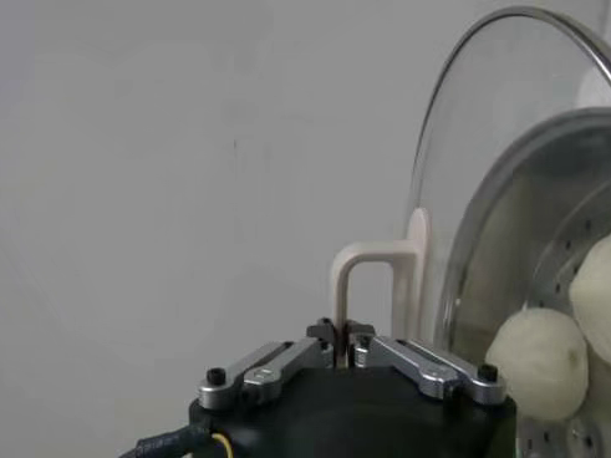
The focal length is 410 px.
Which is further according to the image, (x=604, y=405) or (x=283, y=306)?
(x=283, y=306)

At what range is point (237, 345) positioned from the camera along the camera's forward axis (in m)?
0.56

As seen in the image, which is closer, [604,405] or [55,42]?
[604,405]

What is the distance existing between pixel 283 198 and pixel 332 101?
0.457 ft

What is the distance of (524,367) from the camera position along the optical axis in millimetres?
260

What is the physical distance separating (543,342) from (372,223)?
0.987ft

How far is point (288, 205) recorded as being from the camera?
0.54 metres

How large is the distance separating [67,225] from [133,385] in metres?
0.23

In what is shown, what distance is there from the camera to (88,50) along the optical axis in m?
0.53

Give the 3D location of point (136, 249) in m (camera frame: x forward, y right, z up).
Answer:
(0.550, -0.225, -0.027)

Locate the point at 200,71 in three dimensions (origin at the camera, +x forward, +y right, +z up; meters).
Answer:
(0.527, -0.133, 0.201)

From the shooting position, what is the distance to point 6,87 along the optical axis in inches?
20.95

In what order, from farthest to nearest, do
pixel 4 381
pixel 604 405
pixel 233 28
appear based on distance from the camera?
1. pixel 4 381
2. pixel 233 28
3. pixel 604 405

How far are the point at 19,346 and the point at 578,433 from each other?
25.50 inches

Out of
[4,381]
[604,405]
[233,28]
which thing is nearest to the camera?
[604,405]

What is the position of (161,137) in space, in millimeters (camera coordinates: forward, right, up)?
(535, -187, 118)

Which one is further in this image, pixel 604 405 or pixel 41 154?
pixel 41 154

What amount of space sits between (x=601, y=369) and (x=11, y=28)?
27.79 inches

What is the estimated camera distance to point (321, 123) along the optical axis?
0.53m

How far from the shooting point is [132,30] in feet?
1.72

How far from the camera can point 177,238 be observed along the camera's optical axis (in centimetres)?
54.7

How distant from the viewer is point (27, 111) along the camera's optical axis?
53.5cm

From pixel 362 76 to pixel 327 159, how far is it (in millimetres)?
114
